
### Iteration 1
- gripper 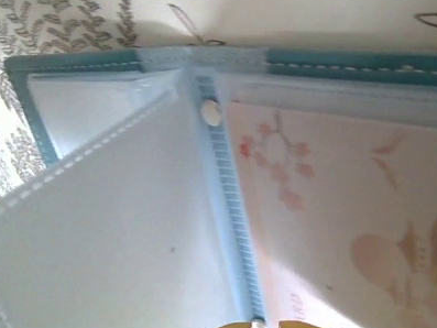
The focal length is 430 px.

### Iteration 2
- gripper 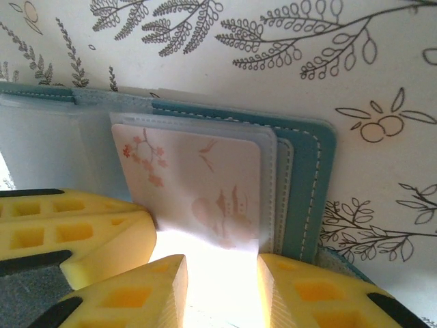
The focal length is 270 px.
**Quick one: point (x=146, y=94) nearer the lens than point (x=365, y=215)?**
No

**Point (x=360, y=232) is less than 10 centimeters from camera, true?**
Yes

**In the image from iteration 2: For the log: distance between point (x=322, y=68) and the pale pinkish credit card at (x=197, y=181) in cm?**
Approximately 5 centimeters.

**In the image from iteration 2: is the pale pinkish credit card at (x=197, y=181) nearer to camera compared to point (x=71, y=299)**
No

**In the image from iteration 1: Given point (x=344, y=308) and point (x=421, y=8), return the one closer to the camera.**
point (x=421, y=8)

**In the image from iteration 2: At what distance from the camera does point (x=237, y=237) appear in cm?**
9 centimeters.

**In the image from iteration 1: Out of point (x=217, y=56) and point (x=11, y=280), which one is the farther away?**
It would be point (x=217, y=56).

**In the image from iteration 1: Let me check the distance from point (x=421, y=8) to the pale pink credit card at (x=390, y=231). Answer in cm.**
Estimated: 4 centimeters.

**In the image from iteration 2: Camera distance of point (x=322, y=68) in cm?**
Depth: 6 centimeters.

